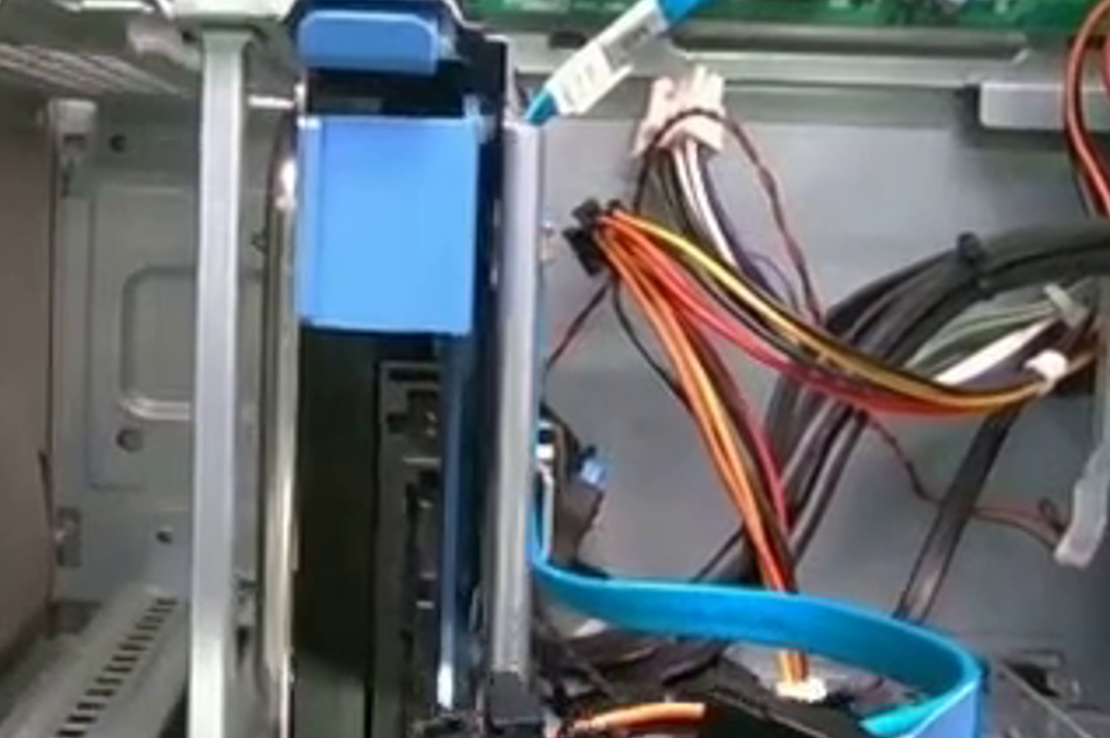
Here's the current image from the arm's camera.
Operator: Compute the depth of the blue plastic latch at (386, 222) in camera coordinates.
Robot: Roughly 17.1cm.
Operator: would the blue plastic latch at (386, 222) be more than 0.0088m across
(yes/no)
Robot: Yes.
